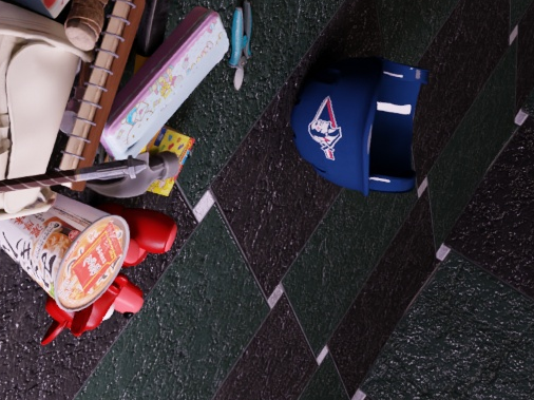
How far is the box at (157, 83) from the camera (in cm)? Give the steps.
Opposite edges: (220, 16), (105, 150)
Actual span ≈ 21.1 cm
Apparent span = √((220 − 105)² + (150 − 16)²) = 177 px
Focal length ≈ 970 px
Depth = focal length × actual span / apparent span = 970 × 21.1 / 177 = 115.6 cm
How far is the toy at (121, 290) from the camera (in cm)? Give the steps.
Opposite edges: (122, 205), (47, 344)
Actual span ≈ 20.4 cm
Apparent span = √((122 − 47)² + (344 − 205)²) = 158 px
Depth = focal length × actual span / apparent span = 970 × 20.4 / 158 = 125.2 cm
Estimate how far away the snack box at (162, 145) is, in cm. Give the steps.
Opposite edges: (179, 131), (148, 192)
Actual span ≈ 9.3 cm
Apparent span = √((179 − 148)² + (192 − 131)²) = 68 px
Depth = focal length × actual span / apparent span = 970 × 9.3 / 68 = 132.7 cm
